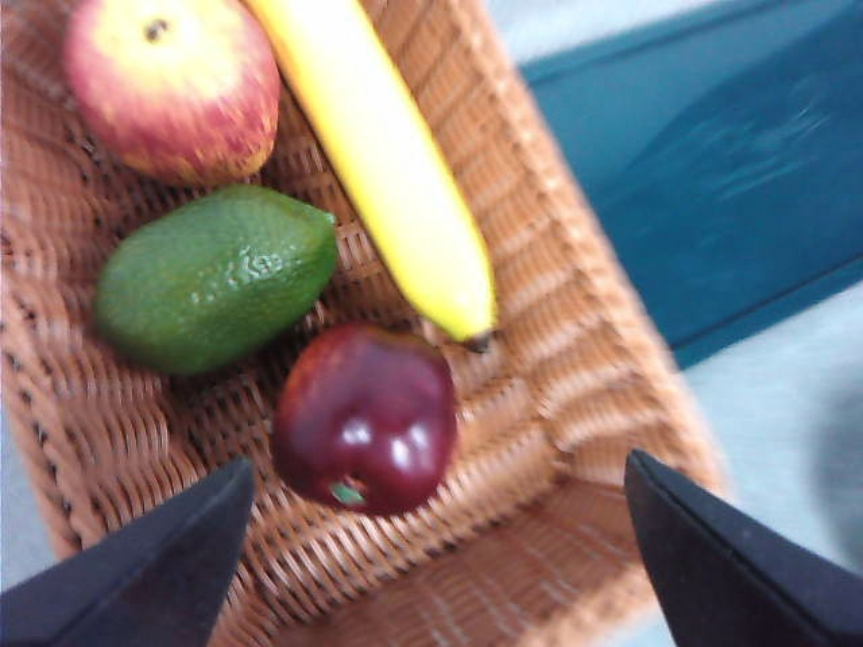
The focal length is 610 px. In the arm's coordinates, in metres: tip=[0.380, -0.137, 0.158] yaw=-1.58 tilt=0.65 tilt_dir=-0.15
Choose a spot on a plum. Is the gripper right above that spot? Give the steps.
Plum: at (366, 419)
Going straight down, the gripper lands at: (420, 482)
Gap right in the image: about -0.018 m
Gap up in the image: about 0.019 m
Image right, in the arm's axes = (cos(yaw), sin(yaw)) = (cos(-1.58), sin(-1.58)) = (-0.009, -1.000)
Image up, in the arm's axes = (-sin(yaw), cos(yaw)) = (1.000, -0.009)
Move = gap right * image right + gap up * image up = -0.018 * (-0.009, -1.000) + 0.019 * (1.000, -0.009) = (0.019, 0.018) m
Goal = tip + move = (0.380, -0.137) + (0.019, 0.018) = (0.399, -0.119) m
Distance to move = sqrt(0.019^2 + 0.018^2) = 0.026 m
Lined up (within 0.02 m)? 0.026 >= 0.02, so no
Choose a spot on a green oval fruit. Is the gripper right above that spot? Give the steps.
Green oval fruit: at (217, 276)
Going straight down, the gripper lands at: (420, 482)
Gap right in the image: about -0.067 m
Gap up in the image: about 0.064 m
Image right, in the arm's axes = (cos(yaw), sin(yaw)) = (cos(-1.58), sin(-1.58)) = (-0.009, -1.000)
Image up, in the arm's axes = (-sin(yaw), cos(yaw)) = (1.000, -0.009)
Move = gap right * image right + gap up * image up = -0.067 * (-0.009, -1.000) + 0.064 * (1.000, -0.009) = (0.065, 0.066) m
Goal = tip + move = (0.380, -0.137) + (0.065, 0.066) = (0.445, -0.071) m
Distance to move = sqrt(0.065^2 + 0.066^2) = 0.093 m
Lined up (within 0.02 m)? 0.093 >= 0.02, so no
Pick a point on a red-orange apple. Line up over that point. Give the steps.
Red-orange apple: at (169, 81)
Going straight down, the gripper lands at: (420, 482)
Gap right in the image: about -0.083 m
Gap up in the image: about 0.124 m
Image right, in the arm's axes = (cos(yaw), sin(yaw)) = (cos(-1.58), sin(-1.58)) = (-0.009, -1.000)
Image up, in the arm's axes = (-sin(yaw), cos(yaw)) = (1.000, -0.009)
Move = gap right * image right + gap up * image up = -0.083 * (-0.009, -1.000) + 0.124 * (1.000, -0.009) = (0.125, 0.082) m
Goal = tip + move = (0.380, -0.137) + (0.125, 0.082) = (0.505, -0.055) m
Distance to move = sqrt(0.125^2 + 0.082^2) = 0.149 m
Lined up to begin with (within 0.02 m)? 0.149 >= 0.02, so no
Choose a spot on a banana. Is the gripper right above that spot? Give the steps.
Banana: at (384, 162)
Going straight down, the gripper lands at: (420, 482)
Gap right in the image: about -0.014 m
Gap up in the image: about 0.116 m
Image right, in the arm's axes = (cos(yaw), sin(yaw)) = (cos(-1.58), sin(-1.58)) = (-0.009, -1.000)
Image up, in the arm's axes = (-sin(yaw), cos(yaw)) = (1.000, -0.009)
Move = gap right * image right + gap up * image up = -0.014 * (-0.009, -1.000) + 0.116 * (1.000, -0.009) = (0.116, 0.013) m
Goal = tip + move = (0.380, -0.137) + (0.116, 0.013) = (0.496, -0.124) m
Distance to move = sqrt(0.116^2 + 0.013^2) = 0.117 m
Lined up (within 0.02 m)? 0.117 >= 0.02, so no
